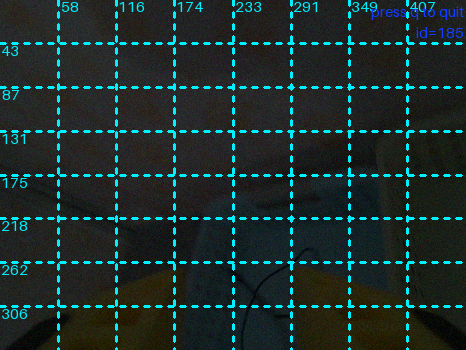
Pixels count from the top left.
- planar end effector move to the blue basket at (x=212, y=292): left 1.1 inches, down 7.7 inches
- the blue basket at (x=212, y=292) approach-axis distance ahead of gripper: 6.5 inches
